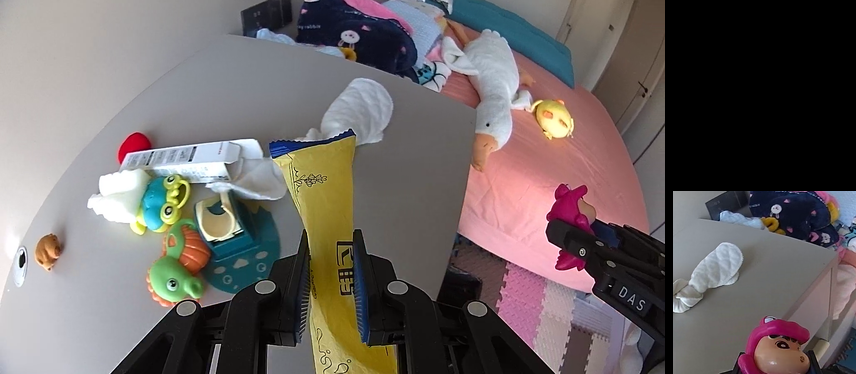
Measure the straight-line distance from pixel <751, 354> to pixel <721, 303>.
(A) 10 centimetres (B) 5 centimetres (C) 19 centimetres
C

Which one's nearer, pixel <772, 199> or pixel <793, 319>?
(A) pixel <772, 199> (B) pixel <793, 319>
B

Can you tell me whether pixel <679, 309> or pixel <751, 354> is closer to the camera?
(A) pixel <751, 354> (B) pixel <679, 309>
A

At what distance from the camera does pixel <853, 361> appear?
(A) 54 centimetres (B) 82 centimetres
B

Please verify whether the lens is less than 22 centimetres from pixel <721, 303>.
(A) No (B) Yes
A

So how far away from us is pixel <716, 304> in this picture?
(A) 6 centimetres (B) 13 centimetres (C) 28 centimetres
C

